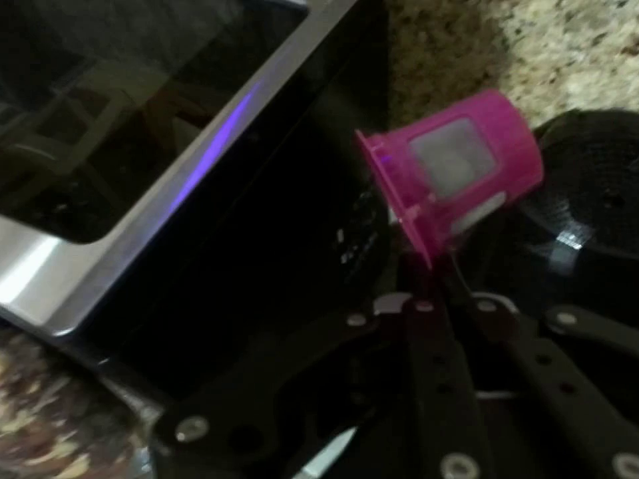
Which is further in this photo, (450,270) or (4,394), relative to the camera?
(4,394)

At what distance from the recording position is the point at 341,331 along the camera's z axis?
0.115 meters

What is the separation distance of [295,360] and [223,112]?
0.155 meters

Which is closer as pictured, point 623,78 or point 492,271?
point 623,78

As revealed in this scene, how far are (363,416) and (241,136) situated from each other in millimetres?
144

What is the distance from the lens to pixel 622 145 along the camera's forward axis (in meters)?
0.296

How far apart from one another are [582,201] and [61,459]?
353 millimetres

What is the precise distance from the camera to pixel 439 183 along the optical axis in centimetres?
14.4

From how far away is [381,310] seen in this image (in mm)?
134

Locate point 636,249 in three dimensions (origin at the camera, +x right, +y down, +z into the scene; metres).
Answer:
(0.233, 0.007, 0.348)

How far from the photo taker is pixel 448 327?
115 mm

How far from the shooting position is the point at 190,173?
0.689 feet

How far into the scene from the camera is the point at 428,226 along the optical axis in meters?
0.147

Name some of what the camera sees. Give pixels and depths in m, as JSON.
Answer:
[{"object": "tapered magenta plastic cup", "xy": [459, 165], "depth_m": 0.144}, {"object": "boxy silver-and-black microwave", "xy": [118, 139], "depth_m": 0.240}]

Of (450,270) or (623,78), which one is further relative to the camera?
(623,78)

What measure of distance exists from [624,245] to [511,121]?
0.897 feet

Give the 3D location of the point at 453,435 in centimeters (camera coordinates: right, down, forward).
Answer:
(2.1, 3.0, 7.4)

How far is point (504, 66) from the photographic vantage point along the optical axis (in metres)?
0.330
